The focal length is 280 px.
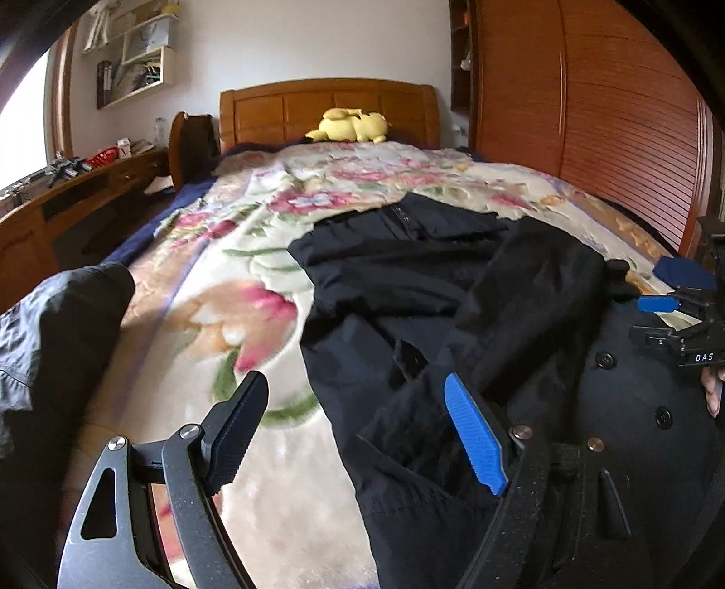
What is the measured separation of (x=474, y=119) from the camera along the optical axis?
1280 millimetres

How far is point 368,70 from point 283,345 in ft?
6.270

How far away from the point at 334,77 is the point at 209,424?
1.942 m

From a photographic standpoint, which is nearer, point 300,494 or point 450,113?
point 300,494

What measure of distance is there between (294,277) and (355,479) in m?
0.240

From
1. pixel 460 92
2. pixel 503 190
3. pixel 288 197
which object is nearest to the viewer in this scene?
pixel 288 197

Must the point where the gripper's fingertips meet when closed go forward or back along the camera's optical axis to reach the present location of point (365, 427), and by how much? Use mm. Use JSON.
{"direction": "forward", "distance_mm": 23}

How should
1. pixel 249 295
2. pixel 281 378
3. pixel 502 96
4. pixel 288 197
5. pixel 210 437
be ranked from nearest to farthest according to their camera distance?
pixel 210 437 → pixel 281 378 → pixel 249 295 → pixel 288 197 → pixel 502 96

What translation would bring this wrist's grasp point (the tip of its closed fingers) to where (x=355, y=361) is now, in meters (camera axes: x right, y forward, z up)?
(0.000, 0.068, -0.006)

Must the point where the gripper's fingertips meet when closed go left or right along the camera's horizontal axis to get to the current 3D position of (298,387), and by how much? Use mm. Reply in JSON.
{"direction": "left", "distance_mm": 42}

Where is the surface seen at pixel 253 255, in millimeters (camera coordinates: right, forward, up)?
(-146, 375, 69)

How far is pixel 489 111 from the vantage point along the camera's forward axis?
116.4cm

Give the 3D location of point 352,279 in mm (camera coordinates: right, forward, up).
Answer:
(-3, 263, 24)

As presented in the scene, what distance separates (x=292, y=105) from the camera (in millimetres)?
1345

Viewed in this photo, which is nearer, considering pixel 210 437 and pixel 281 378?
pixel 210 437

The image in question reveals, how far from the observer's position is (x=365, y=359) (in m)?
0.198

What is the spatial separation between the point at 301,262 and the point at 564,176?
3.916ft

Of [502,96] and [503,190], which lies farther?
[502,96]

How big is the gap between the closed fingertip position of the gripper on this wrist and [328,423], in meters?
0.066

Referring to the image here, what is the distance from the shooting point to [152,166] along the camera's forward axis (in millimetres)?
1139

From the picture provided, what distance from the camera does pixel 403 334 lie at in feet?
0.741

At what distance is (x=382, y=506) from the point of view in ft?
0.370

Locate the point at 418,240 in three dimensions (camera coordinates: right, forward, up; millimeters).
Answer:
(84, 366, 87)

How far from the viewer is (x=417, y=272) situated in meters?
0.281

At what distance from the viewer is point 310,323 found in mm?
231

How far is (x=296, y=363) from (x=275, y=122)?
167.6 cm

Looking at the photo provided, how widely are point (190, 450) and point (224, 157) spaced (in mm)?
1569
